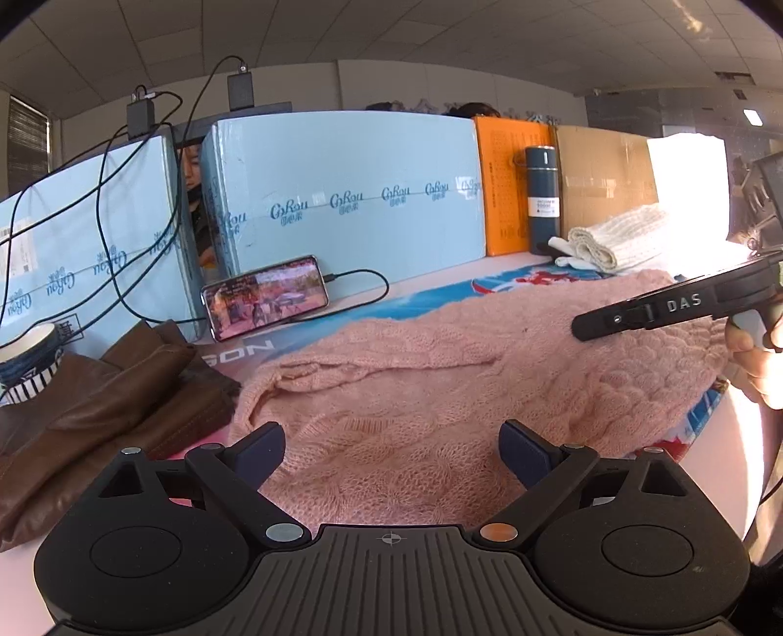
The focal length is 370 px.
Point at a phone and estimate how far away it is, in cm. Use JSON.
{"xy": [267, 295], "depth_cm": 43.7}
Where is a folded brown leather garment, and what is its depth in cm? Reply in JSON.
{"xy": [98, 406], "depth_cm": 18.1}
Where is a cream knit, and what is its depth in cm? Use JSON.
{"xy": [617, 239], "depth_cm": 47.2}
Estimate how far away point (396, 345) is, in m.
0.290
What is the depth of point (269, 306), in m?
0.439
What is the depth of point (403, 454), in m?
0.173
